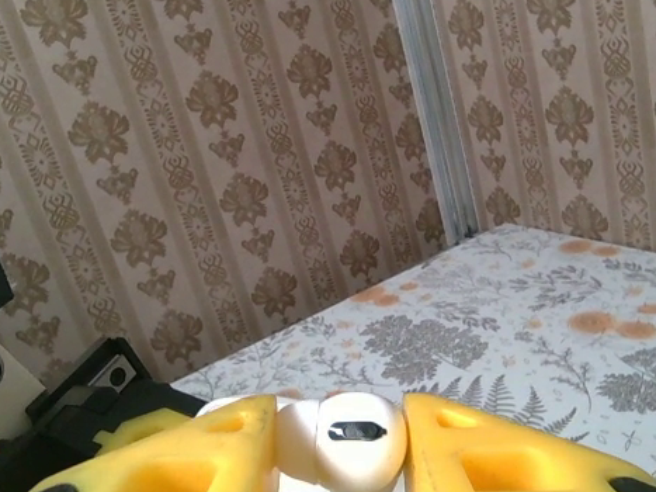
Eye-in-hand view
What's the camera depth reading for the spot at x=188, y=377? [cm] Use a full sentence.

From the viewpoint of this photo, the spot at x=188, y=377 is 64.1 cm away.

between the spot at x=652, y=270 and the held earbud at x=351, y=429 which is further from camera
Use a full sentence.

Comparing the held earbud at x=351, y=429 and the spot at x=652, y=270, the more distant object is the spot at x=652, y=270.

From this vantage point, how far off is the spot at x=75, y=300? [cm] Use a full sentence.

Measured from the camera, the spot at x=75, y=300 is 65.3 cm away.

is the camera less than 100 cm away from the spot at x=86, y=141
Write 1 for yes and 0 for no.

1

Relative to the camera, is the spot at x=524, y=298 nearer than the spot at x=66, y=385? Write 1 for yes and 0 for no.

0

Quick one: depth of the spot at x=524, y=75? [cm] Use a full sentence.

Looking through the camera, the spot at x=524, y=75 is about 67.9 cm away.

